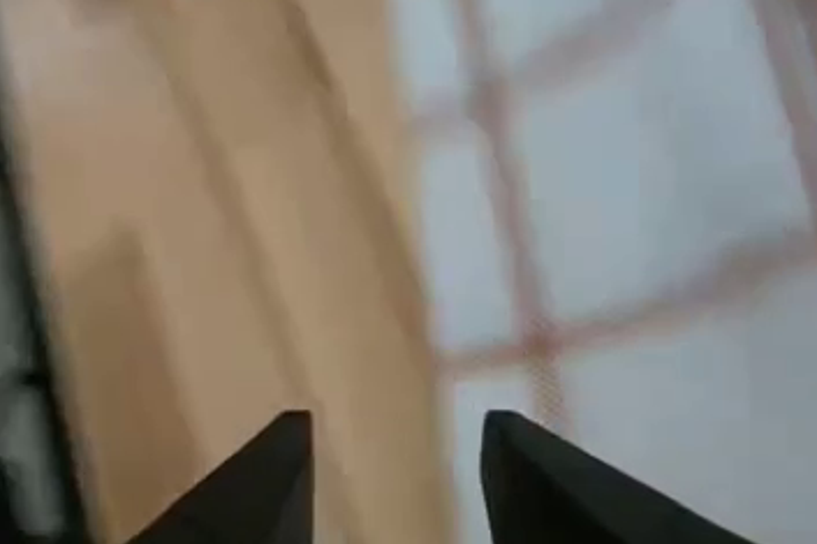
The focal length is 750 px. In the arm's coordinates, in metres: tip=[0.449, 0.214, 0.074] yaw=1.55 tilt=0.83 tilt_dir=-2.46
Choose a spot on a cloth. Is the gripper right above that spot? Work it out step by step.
Cloth: at (746, 89)
Going straight down, the gripper lands at: (567, 465)
Error right in the picture ≈ 0.043 m
Error up in the picture ≈ 0.074 m
Picture right, in the arm's axes = (cos(yaw), sin(yaw)) = (cos(1.55), sin(1.55)) = (0.021, 1.000)
Picture up, in the arm's axes = (-sin(yaw), cos(yaw)) = (-1.000, 0.021)
Move = error right × picture right + error up × picture up = 0.043 × (0.021, 1.000) + 0.074 × (-1.000, 0.021) = (-0.073, 0.045) m
Goal = tip + move = (0.449, 0.214) + (-0.073, 0.045) = (0.376, 0.259) m
Length of the move = √((-0.073)² + 0.045²) = 0.086 m
Lined up (within 0.02 m)? 0.086 ≥ 0.02, so no
